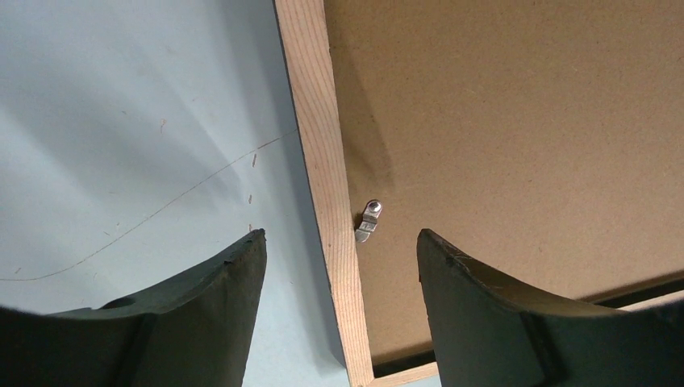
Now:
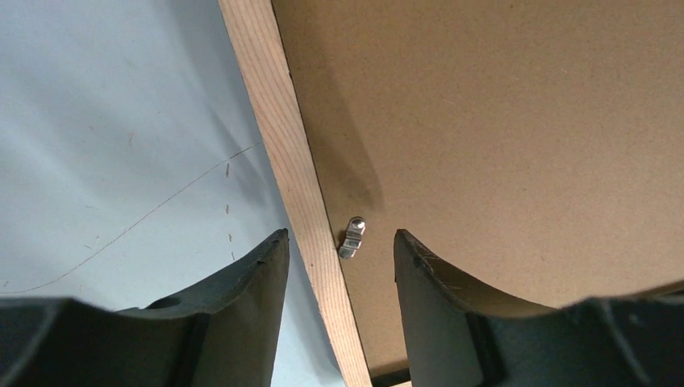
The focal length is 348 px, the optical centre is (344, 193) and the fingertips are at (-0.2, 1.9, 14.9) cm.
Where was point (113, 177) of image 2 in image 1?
[140, 164]
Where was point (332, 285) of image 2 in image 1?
[347, 267]
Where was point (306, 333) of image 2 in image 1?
[308, 316]
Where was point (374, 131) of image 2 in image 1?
[399, 115]
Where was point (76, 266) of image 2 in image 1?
[92, 253]
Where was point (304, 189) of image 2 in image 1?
[331, 167]
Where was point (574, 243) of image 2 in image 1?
[569, 235]
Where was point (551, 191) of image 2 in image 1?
[553, 184]
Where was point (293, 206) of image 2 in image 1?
[318, 184]
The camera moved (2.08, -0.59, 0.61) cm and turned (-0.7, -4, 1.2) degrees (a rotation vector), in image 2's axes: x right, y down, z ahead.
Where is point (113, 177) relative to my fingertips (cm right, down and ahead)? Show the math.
Match in image 1: (140, 164)
Lens distortion: small
Corrected for the turn = (140, 164) rotated by (0.7, 4, -1.2) degrees = (171, 165)
Disparity in x = 171 - 113 = 58 px
Pixels from centre = 171 - 344 = -173 px
Depth = (focal length · move right - pixels from centre · move ahead) / disparity = (348 · 2.08 - (-173) · 0.61) / 58 = (723.84 - (-105.53)) / 58 = 829.37 / 58 = 14.3 cm
Right of the camera = (x - centre x) · depth / focal length = (113 - 344) · 14.3 / 348 = -9.5 cm
Down from the camera = (y - centre y) · depth / focal length = (177 - 193) · 14.3 / 348 = -0.7 cm
Offset = (right, down, depth) - fingertips = (-9.5, -0.7, 14.3) - (-0.2, 1.9, 14.9) = (-9.3, -2.6, -0.6) cm
Between the fingers? no
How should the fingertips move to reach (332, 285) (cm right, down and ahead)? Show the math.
Match in image 1: (347, 267)
Lens distortion: small
Corrected for the turn = (347, 267) rotated by (0.7, 4, -1.2) degrees = (373, 262)
Disparity in x = 373 - 332 = 41 px
Pixels from centre = 373 - 344 = 29 px
Depth = (focal length · move right - pixels from centre · move ahead) / disparity = (348 · 2.08 - 29 · 0.61) / 41 = (723.84 - 17.69) / 41 = 706.15 / 41 = 17.2 cm
Right of the camera = (x - centre x) · depth / focal length = (332 - 344) · 17.2 / 348 = -0.6 cm
Down from the camera = (y - centre y) · depth / focal length = (285 - 193) · 17.2 / 348 = 4.5 cm
Offset = (right, down, depth) - fingertips = (-0.6, 4.5, 17.2) - (-0.2, 1.9, 14.9) = (-0.4, 2.6, 2.3) cm
Between the fingers? no
